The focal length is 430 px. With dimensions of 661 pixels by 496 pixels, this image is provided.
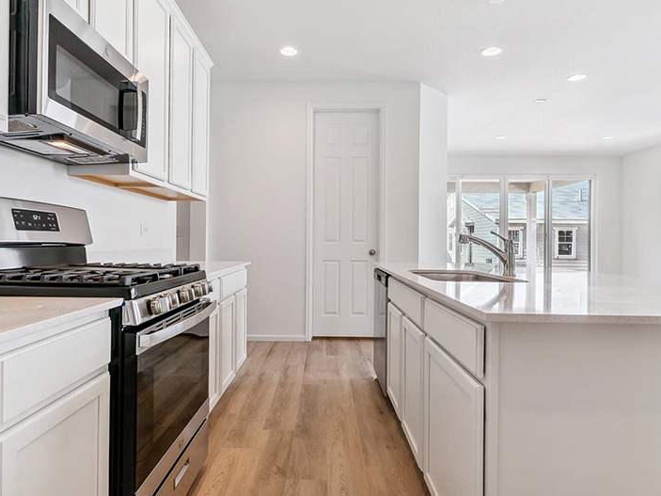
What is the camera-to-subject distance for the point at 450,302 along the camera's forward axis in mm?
1283

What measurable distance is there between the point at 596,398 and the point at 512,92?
4.18 meters

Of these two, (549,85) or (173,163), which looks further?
(549,85)

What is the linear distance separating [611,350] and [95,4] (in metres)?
2.07

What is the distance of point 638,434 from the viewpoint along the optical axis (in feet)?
3.60

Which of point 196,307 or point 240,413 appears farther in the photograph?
point 240,413

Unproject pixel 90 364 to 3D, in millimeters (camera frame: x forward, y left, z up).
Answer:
(988, 564, -274)

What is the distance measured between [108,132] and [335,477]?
167 centimetres

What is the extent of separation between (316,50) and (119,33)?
206 cm

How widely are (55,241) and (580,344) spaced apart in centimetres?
181

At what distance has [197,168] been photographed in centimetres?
284

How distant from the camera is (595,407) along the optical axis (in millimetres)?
1097

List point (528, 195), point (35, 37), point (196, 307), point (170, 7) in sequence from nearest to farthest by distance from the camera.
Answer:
point (35, 37) < point (196, 307) < point (170, 7) < point (528, 195)

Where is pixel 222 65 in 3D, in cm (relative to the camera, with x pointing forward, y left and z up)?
(388, 99, 166)

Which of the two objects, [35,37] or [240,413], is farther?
[240,413]

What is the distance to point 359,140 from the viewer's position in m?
4.41

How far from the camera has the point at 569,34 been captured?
3.29 metres

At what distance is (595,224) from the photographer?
7786 mm

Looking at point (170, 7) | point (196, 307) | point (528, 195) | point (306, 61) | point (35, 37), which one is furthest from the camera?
point (528, 195)

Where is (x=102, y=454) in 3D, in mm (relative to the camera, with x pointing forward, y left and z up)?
(1059, 575, -518)

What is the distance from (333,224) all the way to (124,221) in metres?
2.34

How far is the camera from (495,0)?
9.25ft

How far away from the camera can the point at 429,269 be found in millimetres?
2561
